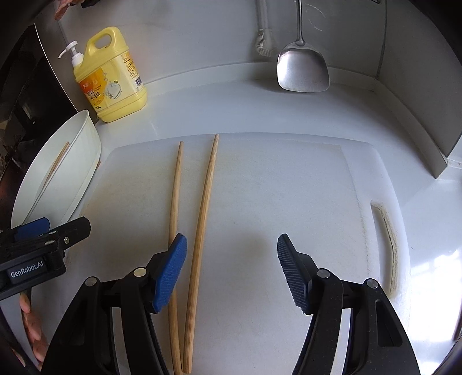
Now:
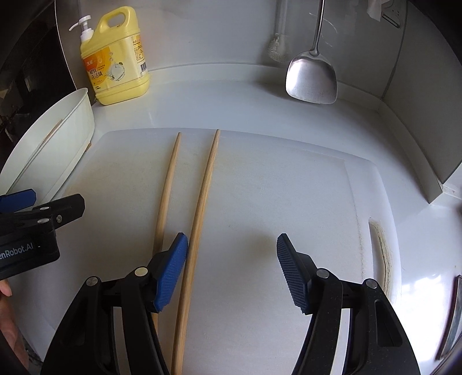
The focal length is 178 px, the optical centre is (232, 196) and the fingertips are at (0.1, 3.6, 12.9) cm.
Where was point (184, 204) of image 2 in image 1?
[189, 207]
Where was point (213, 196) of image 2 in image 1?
[214, 197]
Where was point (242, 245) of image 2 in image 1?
[244, 240]
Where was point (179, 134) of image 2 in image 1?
[181, 143]
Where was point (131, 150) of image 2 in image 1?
[138, 163]
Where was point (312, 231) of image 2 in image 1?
[312, 219]
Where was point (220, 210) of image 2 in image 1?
[222, 209]
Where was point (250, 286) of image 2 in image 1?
[253, 280]
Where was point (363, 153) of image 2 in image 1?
[361, 135]
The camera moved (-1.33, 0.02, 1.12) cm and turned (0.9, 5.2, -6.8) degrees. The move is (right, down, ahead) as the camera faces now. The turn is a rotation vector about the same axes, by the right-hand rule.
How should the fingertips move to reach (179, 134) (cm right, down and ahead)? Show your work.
In image 1: (181, 143)
Lens distortion: too large to triangulate
Depth ≈ 18.6 cm
Right of the camera ≈ -6.0 cm
Down from the camera ≈ -7.1 cm
Offset = (right, down, depth) - fingertips = (-6.0, -7.1, 18.6) - (0.1, 3.6, 12.9) = (-6.1, -10.7, 5.7) cm
Would closing now pinch that exact spot? no
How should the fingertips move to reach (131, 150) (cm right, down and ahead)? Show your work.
In image 1: (138, 163)
Lens distortion: too large to triangulate
Depth ≈ 18.4 cm
Right of the camera ≈ -12.1 cm
Down from the camera ≈ -5.6 cm
Offset = (right, down, depth) - fingertips = (-12.1, -5.6, 18.4) - (0.1, 3.6, 12.9) = (-12.2, -9.2, 5.5) cm
Would closing now pinch that exact spot? no
